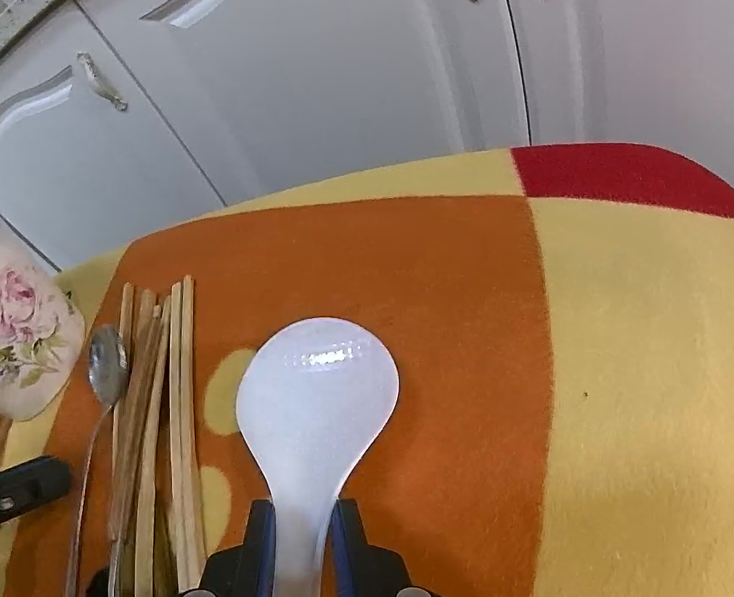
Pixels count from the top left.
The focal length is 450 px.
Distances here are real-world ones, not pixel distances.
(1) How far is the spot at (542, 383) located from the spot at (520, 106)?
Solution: 0.448m
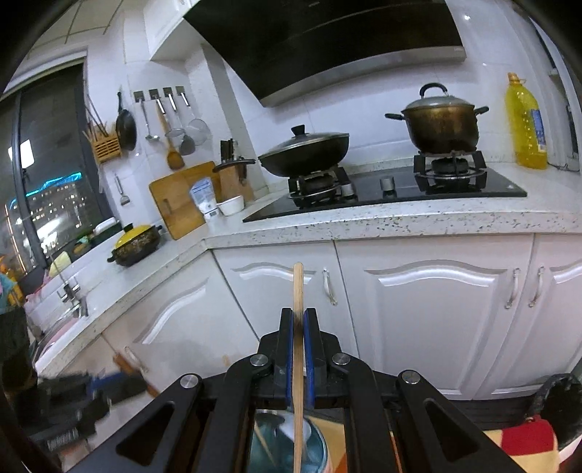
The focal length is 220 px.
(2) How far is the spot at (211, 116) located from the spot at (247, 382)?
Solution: 1.236m
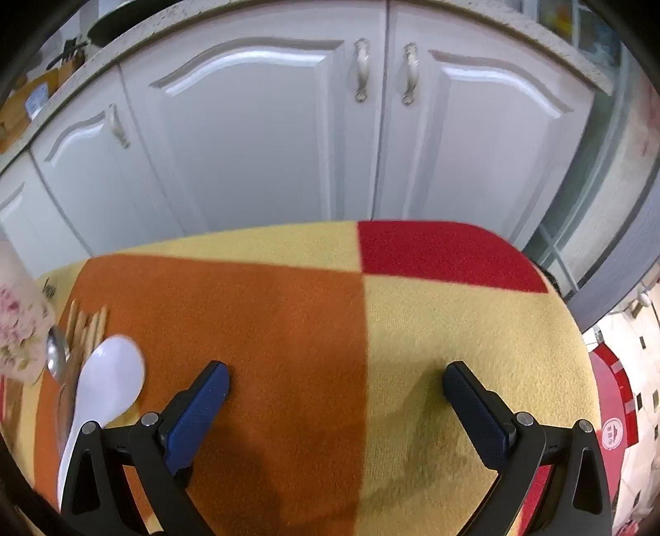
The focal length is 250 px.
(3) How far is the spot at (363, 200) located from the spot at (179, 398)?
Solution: 0.466m
